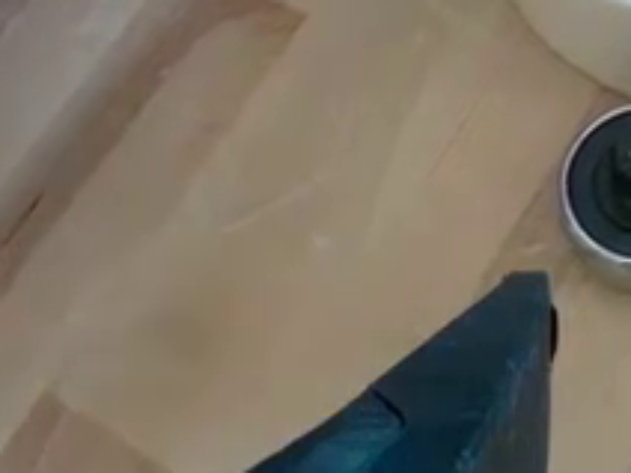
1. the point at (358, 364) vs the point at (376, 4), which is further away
point at (376, 4)
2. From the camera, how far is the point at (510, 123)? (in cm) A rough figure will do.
21
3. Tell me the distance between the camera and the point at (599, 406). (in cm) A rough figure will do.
18
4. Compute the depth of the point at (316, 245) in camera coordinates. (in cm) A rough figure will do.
21
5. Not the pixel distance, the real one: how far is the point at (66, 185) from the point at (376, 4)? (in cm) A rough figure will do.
8
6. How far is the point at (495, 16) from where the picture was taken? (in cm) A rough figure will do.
22
